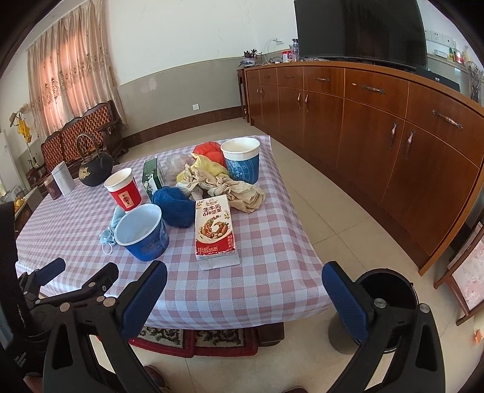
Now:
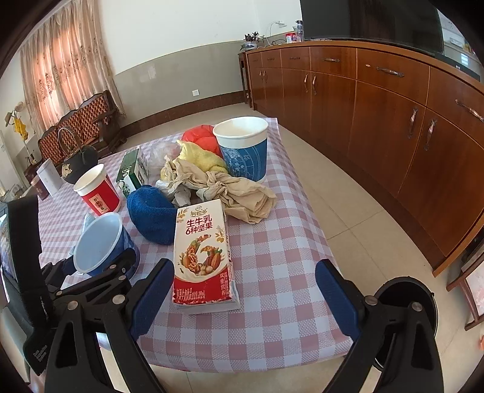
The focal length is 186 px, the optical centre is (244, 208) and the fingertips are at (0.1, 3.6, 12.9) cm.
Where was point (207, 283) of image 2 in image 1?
[219, 242]
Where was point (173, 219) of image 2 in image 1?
[192, 208]
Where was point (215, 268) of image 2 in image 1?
[224, 233]
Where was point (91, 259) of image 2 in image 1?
[134, 235]
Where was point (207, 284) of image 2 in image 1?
[219, 243]
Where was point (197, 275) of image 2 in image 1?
[212, 238]
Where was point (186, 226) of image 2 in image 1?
[203, 211]
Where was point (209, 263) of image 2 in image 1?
[219, 231]
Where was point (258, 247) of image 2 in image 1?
[252, 227]
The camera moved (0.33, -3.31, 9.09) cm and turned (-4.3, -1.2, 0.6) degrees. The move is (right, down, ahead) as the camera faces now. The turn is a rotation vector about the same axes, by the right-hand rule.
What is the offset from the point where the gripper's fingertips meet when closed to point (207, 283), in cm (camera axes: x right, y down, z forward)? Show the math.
Same point in image 1: (219, 242)
Lens distortion: too large to triangulate
Depth ≈ 13.3 cm
Right of the camera ≈ -2.8 cm
Down from the camera ≈ 5.8 cm
From the fingertips = (right, down, depth) - fingertips = (-2.8, 5.8, 13.3) - (0.1, 3.6, 12.9) = (-2.9, 2.2, 0.4) cm
Between the fingers? no
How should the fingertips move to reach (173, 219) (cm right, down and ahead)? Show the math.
Same point in image 1: (192, 208)
Lens distortion: small
Without the rotation = (192, 208) rotated by (4.3, 1.2, -0.6) degrees = (196, 195)
Parallax in y = 195 - 219 = -24 px
Pixels from centre = 195 - 208 = -13 px
Depth = (focal length · move down - pixels from centre · move ahead) / parallax = (186 · (-3.31) - (-13) · 9.09) / (-24) = (-615.66 - (-118.17)) / (-24) = -497.49 / (-24) = 20.7 cm
Right of the camera ≈ -8.3 cm
Down from the camera ≈ 1.3 cm
From the fingertips = (right, down, depth) - fingertips = (-8.3, 1.3, 20.7) - (0.1, 3.6, 12.9) = (-8.4, -2.3, 7.8) cm
Between the fingers? no
